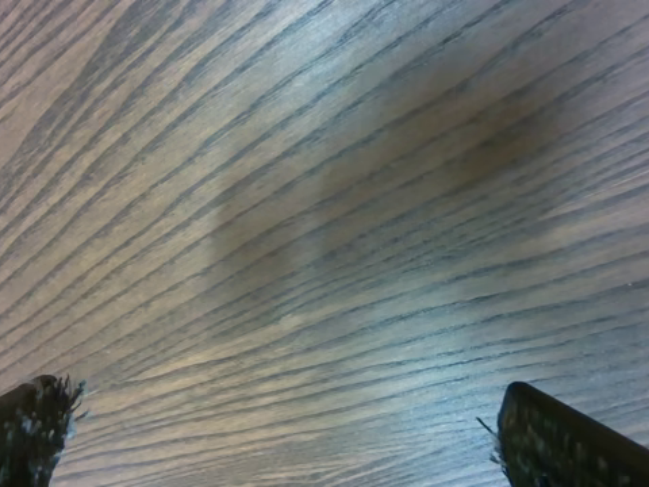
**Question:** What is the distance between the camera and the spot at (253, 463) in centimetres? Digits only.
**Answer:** 19.7

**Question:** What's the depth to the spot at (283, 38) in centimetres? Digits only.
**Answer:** 13.2

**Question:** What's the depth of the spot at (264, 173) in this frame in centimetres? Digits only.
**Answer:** 14.8

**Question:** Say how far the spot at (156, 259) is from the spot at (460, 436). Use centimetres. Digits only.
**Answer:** 13.5

